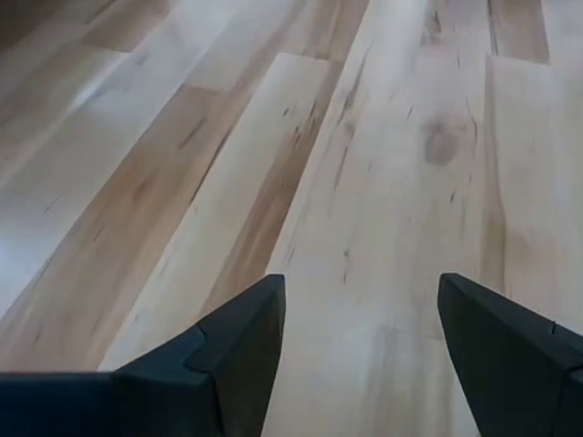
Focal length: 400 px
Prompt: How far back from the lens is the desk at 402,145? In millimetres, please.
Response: Roughly 208 mm.

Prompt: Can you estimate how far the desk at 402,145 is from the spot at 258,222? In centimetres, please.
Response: Straight line: 8.8 cm.

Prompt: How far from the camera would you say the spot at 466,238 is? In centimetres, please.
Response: Maybe 17.2 cm.

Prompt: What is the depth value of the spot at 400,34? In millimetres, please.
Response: The spot at 400,34 sits about 273 mm away.

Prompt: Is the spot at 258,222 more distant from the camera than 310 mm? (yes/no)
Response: No.

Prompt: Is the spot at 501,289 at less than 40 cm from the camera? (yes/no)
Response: Yes.

